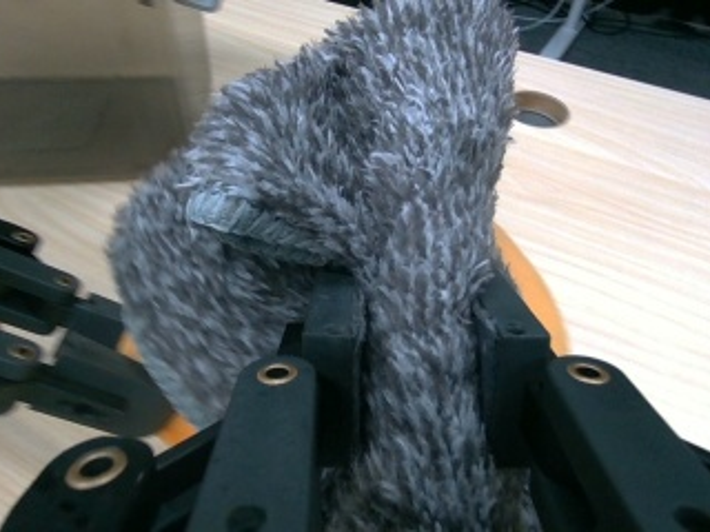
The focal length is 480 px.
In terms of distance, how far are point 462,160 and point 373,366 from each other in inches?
1.58

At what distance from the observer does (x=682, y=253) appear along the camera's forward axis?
0.277 meters

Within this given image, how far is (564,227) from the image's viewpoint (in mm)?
287

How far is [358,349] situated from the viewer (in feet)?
0.252

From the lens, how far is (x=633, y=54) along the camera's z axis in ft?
5.549

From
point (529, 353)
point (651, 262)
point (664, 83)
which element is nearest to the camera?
point (529, 353)

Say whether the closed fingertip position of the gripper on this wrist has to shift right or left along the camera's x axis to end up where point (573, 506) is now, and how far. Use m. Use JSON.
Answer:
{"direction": "right", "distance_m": 0.018}

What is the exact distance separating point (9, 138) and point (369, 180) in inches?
13.06

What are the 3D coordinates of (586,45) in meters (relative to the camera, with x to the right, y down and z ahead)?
(0.839, -0.798, 1.718)

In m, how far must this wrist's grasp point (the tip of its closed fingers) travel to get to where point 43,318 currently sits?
0.120

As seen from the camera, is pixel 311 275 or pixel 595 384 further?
pixel 311 275

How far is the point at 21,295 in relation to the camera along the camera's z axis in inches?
6.16

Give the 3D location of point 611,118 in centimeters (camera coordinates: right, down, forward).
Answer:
(19.4, -11.2, 36.0)

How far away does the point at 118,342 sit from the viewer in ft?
0.515

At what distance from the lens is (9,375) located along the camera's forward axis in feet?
0.394

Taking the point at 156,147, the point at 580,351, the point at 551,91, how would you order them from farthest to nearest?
the point at 551,91, the point at 156,147, the point at 580,351

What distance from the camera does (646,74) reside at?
5.275ft

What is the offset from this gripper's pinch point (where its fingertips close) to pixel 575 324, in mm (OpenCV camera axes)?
(102, 21, 131)

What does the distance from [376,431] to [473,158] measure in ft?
0.168

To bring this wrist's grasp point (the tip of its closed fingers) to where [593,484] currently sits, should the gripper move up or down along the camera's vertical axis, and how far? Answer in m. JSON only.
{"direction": "down", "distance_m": 0.016}

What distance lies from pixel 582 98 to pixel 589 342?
9.02 inches

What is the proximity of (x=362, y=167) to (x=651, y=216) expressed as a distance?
0.898ft

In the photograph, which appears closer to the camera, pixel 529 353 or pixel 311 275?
pixel 529 353

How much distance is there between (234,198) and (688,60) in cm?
212.0

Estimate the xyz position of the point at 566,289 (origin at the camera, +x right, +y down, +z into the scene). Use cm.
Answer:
(11.5, 1.3, 25.8)

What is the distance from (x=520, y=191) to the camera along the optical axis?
12.02 inches
